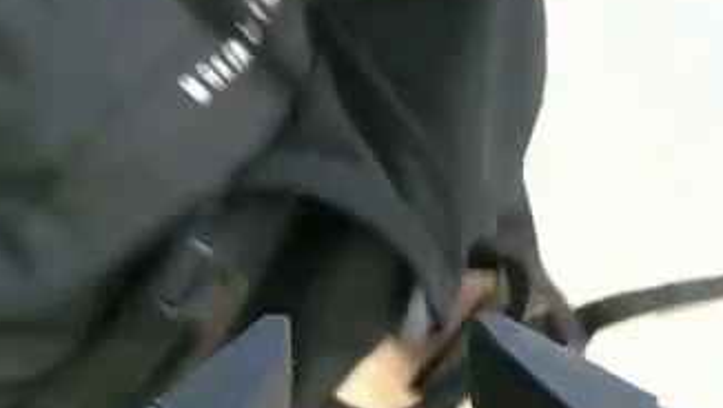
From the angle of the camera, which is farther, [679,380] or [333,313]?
[679,380]

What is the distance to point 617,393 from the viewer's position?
7.8cm

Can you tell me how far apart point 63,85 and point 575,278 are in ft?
0.789

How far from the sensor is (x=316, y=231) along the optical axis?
24.2 centimetres

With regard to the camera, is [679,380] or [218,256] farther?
[679,380]

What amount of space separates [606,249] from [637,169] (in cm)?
4.8

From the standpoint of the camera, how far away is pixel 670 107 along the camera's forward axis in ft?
1.268

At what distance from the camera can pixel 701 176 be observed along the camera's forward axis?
373 millimetres

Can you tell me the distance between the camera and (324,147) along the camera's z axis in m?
0.242

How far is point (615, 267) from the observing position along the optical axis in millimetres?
349

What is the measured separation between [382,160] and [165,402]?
0.178 meters

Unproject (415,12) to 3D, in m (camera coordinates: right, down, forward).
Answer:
(0.018, -0.067, 0.253)

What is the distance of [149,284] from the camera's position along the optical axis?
0.773 feet

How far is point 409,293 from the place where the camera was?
0.243 metres

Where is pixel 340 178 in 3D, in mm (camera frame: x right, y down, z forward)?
(-7, -8, 235)

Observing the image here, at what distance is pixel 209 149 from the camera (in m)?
0.233

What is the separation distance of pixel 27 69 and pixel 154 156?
0.162ft

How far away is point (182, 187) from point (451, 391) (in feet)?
0.510

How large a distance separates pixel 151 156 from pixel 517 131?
0.134m

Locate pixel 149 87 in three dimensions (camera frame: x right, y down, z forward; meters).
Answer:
(-0.072, -0.039, 0.240)
